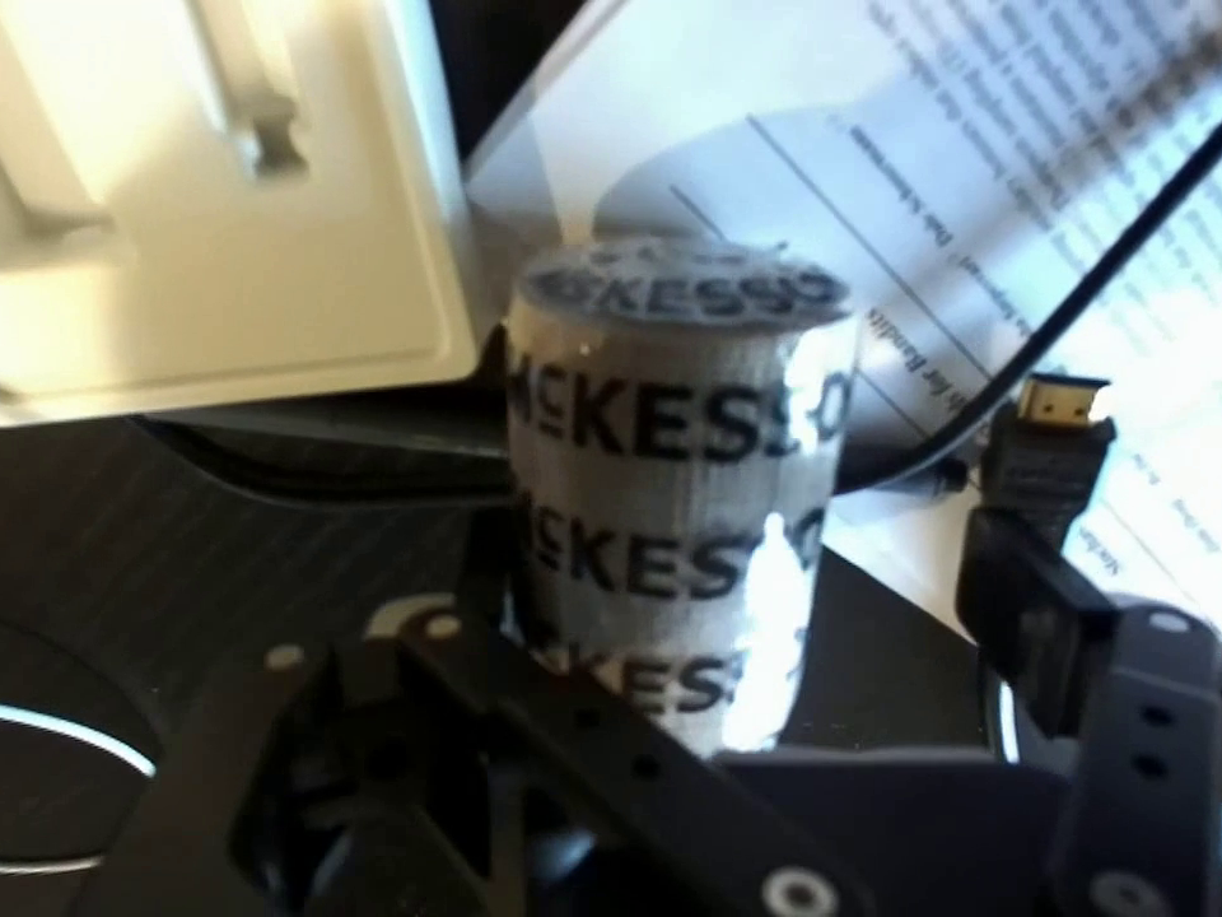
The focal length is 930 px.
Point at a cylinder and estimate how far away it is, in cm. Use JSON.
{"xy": [679, 339], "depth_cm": 11.1}
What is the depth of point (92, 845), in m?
0.30
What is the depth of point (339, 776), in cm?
11.3
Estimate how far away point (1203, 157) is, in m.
0.14
